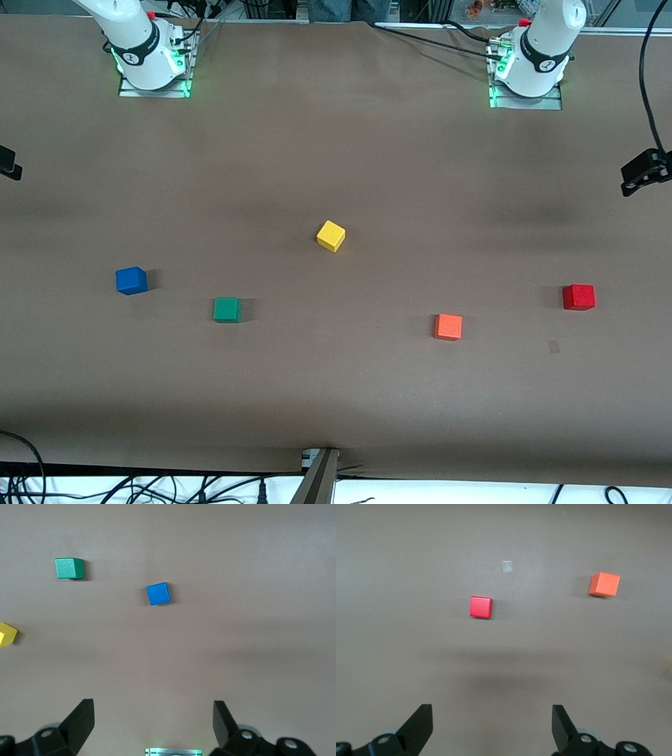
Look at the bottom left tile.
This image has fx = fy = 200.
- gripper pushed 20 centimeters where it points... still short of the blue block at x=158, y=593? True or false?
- True.
